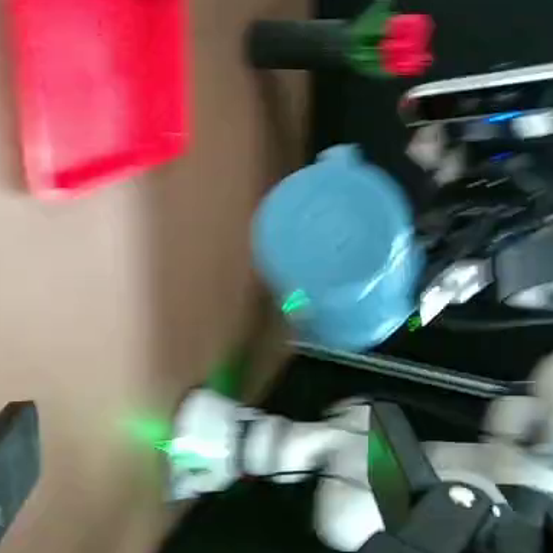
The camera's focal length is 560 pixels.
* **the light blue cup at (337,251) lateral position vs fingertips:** Right 6.2cm
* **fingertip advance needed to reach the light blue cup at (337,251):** 16.8cm
